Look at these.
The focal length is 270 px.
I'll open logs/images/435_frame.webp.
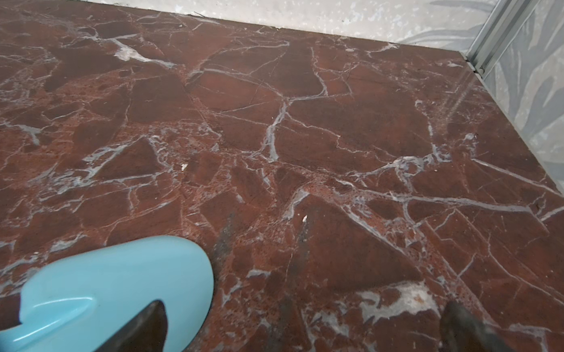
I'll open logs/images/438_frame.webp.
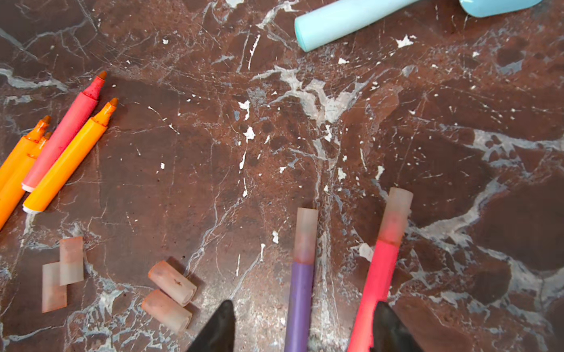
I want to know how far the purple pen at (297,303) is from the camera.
~19.2 centimetres.

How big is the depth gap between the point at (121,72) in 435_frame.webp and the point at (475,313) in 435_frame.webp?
~10.6 centimetres.

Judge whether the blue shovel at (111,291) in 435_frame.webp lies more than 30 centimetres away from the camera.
No.

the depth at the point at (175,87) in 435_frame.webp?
~27.4 centimetres.

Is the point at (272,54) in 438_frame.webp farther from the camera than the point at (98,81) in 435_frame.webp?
No.

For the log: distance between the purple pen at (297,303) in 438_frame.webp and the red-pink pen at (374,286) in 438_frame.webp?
~5.3 centimetres.

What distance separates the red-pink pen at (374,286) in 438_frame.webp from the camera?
~17.9 centimetres.

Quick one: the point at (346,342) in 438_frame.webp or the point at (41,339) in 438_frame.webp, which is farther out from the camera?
The point at (41,339) in 438_frame.webp.

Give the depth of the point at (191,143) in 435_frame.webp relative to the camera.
~23.5 centimetres.

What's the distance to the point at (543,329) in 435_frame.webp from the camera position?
~17.2 centimetres.

